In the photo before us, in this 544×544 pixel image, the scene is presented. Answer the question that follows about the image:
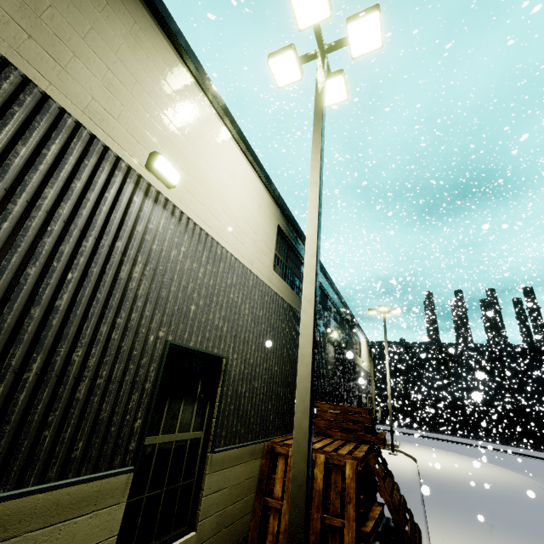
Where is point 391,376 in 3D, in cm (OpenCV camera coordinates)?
(2508, 2187, 5712)

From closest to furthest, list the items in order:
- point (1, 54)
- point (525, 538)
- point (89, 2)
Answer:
point (1, 54)
point (89, 2)
point (525, 538)

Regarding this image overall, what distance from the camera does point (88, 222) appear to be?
2.99 m

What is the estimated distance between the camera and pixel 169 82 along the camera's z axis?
432 cm

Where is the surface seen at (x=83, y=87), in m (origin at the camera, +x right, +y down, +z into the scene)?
(-2.12, -2.09, 3.07)

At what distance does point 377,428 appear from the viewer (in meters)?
35.8

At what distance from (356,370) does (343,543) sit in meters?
13.8

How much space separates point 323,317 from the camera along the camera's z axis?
12.1 metres

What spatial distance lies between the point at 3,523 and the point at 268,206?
672cm

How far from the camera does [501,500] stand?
977 centimetres

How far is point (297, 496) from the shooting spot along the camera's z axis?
9.09 ft

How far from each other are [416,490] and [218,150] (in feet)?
46.1

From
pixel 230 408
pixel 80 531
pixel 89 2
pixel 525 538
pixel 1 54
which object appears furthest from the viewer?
pixel 525 538

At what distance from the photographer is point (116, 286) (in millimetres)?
3221

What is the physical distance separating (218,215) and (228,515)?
211 inches

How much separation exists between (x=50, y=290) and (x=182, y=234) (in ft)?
6.51

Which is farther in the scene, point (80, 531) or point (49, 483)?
point (80, 531)

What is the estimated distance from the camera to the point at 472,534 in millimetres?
6676

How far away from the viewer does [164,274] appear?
3.90 m

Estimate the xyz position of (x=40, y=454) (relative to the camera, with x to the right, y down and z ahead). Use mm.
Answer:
(-2076, 1634, 2438)

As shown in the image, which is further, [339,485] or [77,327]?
[339,485]

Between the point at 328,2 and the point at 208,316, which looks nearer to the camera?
the point at 208,316

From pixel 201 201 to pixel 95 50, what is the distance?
2254 mm
